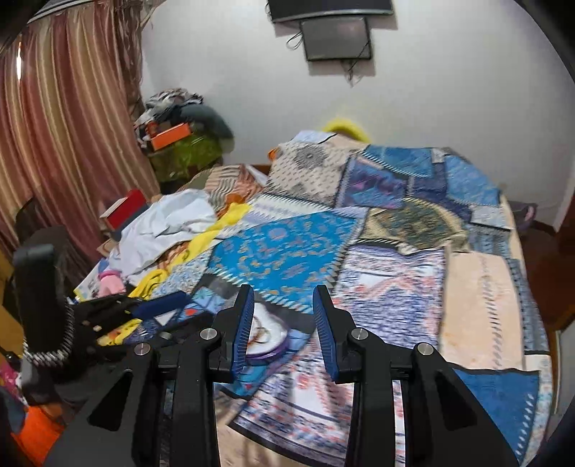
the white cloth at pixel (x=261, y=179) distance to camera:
40.8 inches
